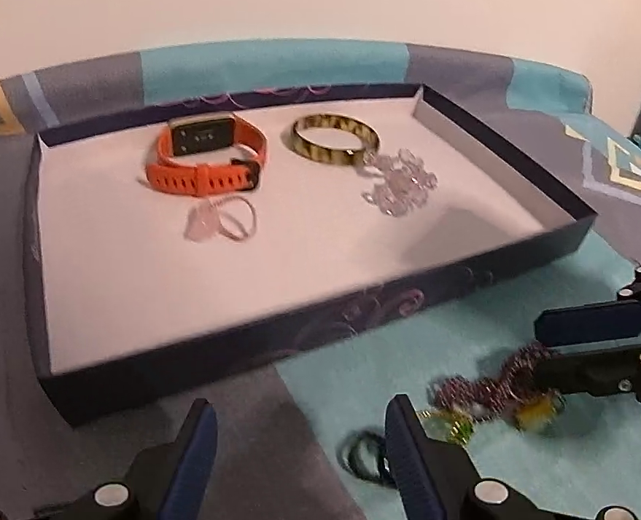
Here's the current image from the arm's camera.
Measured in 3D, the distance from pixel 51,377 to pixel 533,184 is 294 millimetres.
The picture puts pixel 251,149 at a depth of 282 millimetres.
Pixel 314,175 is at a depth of 270 millimetres.
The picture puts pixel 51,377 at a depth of 114 millimetres.
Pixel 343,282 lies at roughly 206 millimetres from the camera.
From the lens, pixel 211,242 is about 213 millimetres away.
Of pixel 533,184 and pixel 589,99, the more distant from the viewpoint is pixel 589,99.
